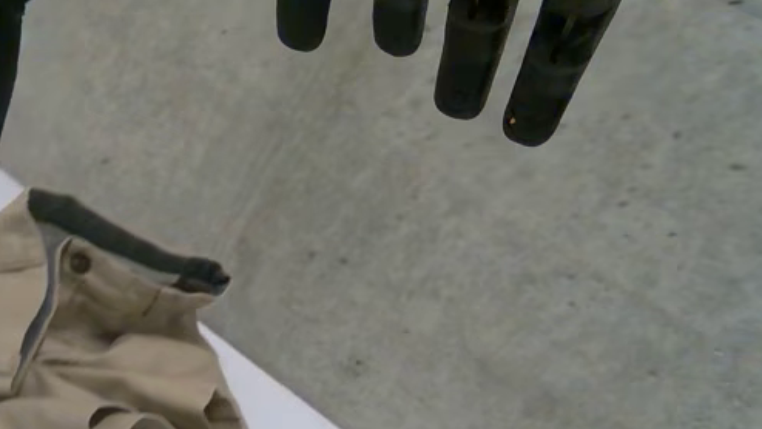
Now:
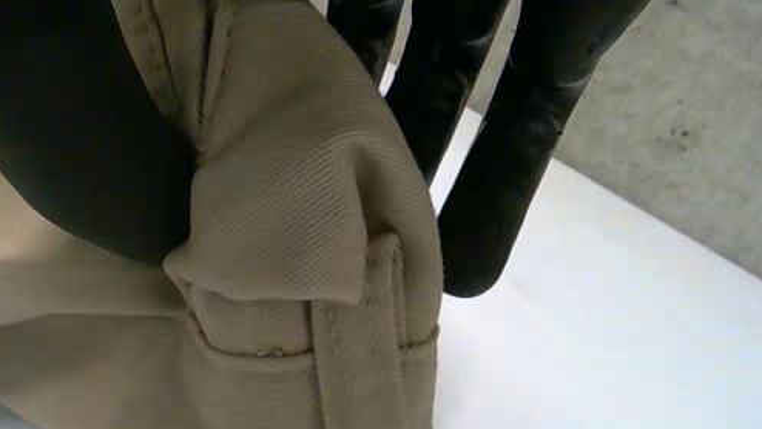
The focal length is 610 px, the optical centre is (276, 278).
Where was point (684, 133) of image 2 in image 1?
[357, 362]
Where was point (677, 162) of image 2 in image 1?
[354, 385]
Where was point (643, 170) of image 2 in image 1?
[331, 388]
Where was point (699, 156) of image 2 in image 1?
[368, 381]
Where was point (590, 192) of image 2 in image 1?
[284, 408]
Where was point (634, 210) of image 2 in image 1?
[320, 424]
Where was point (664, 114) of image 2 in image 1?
[342, 345]
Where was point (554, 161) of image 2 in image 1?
[261, 376]
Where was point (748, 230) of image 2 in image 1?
out of view
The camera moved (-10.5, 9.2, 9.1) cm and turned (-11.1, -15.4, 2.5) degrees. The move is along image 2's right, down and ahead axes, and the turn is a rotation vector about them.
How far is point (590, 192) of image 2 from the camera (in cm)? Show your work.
Same point in image 1: (284, 408)
Lens distortion: small
Corrected for the turn = (284, 408) rotated by (11.1, 15.4, -2.5) degrees = (454, 286)
Disparity in x = 454 - 590 = -136 px
Pixels from centre = 454 - 276 = 178 px
Depth = (focal length * move right - pixels from centre * move ahead) / disparity = (610 * (-10.5) - 178 * 9.1) / (-136) = (-6405 - 1619.8) / (-136) = -8024.8 / (-136) = 59.0 cm
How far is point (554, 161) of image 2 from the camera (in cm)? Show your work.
Same point in image 1: (261, 376)
Lens distortion: small
Corrected for the turn = (261, 376) rotated by (11.1, 15.4, -2.5) degrees = (429, 254)
Disparity in x = 429 - 554 = -125 px
Pixels from centre = 429 - 276 = 153 px
Depth = (focal length * move right - pixels from centre * move ahead) / disparity = (610 * (-10.5) - 153 * 9.1) / (-125) = (-6405 - 1392.3) / (-125) = -7797.3 / (-125) = 62.4 cm
